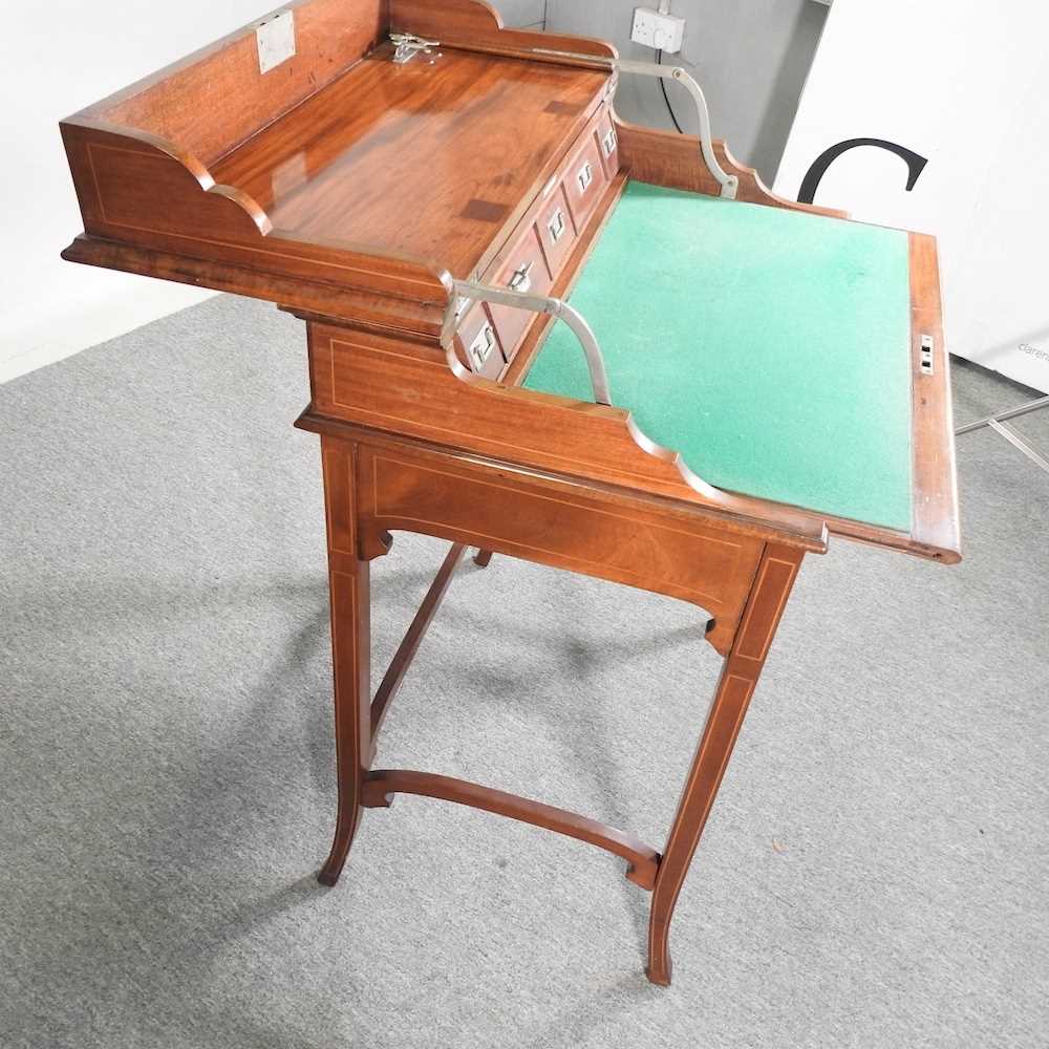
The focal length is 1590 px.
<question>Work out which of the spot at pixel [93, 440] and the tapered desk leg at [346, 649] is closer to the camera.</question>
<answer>tapered desk leg at [346, 649]</answer>
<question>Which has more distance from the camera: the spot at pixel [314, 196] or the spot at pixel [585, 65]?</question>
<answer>spot at pixel [585, 65]</answer>
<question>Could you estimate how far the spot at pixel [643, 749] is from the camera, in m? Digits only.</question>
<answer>2.93</answer>
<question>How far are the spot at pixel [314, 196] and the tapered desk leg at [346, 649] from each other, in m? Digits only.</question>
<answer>0.67</answer>
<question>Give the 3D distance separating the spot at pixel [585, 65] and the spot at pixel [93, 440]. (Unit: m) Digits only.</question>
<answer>1.51</answer>
